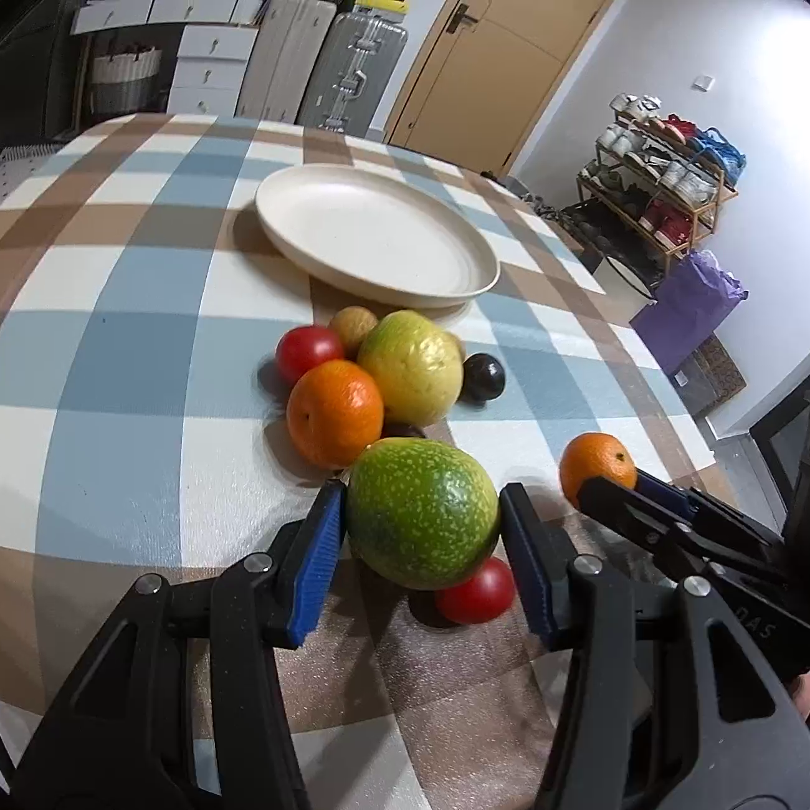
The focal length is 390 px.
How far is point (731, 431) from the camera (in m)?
1.286
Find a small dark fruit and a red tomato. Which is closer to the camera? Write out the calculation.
Small dark fruit: at (483, 384), depth: about 21.2 cm
Red tomato: at (303, 347), depth: about 15.9 cm
Comparison: 15.9 < 21.2
Closer: red tomato
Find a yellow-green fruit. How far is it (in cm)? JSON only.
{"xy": [414, 361], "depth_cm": 15.7}
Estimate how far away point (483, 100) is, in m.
1.925
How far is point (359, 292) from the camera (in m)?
0.217
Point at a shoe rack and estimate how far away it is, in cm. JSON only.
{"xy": [705, 217], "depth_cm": 114.4}
